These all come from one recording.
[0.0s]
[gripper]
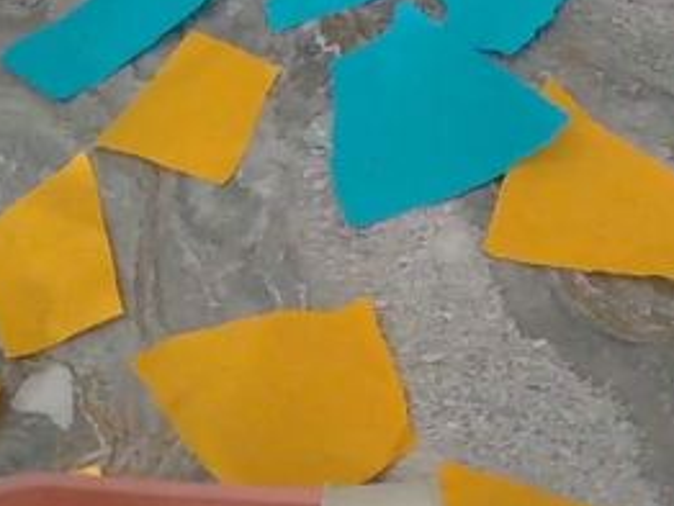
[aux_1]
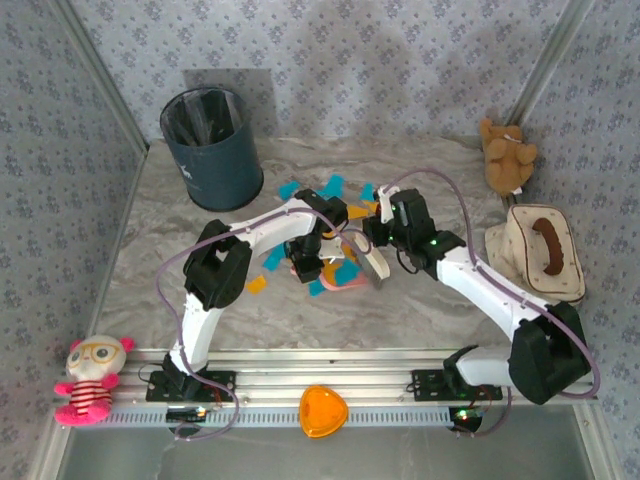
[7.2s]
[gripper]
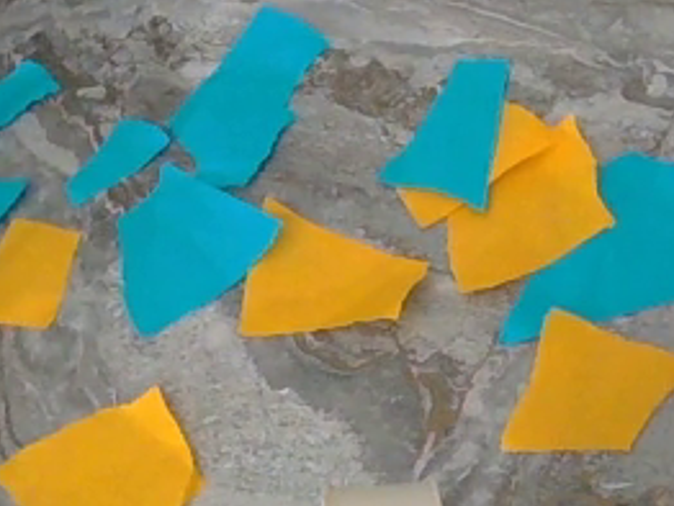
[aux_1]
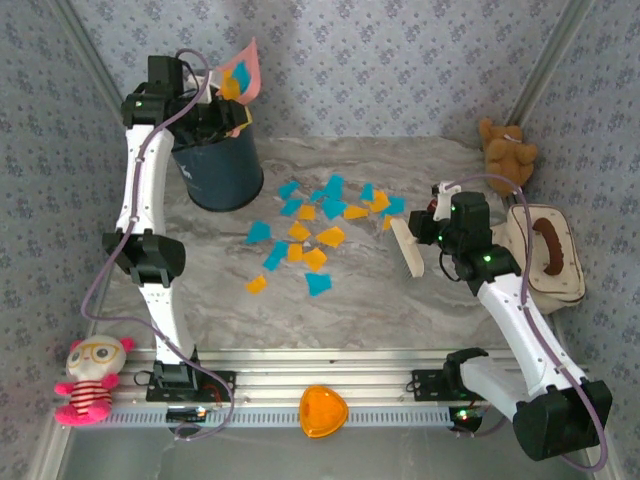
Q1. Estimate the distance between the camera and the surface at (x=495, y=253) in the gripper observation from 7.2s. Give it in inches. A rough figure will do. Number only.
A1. 14

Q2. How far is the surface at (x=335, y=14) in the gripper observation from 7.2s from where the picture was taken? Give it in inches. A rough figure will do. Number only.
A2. 18

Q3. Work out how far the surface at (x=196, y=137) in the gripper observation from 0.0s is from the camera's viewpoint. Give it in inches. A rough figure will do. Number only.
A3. 13

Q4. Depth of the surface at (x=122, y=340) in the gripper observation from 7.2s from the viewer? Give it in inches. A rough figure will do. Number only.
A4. 16

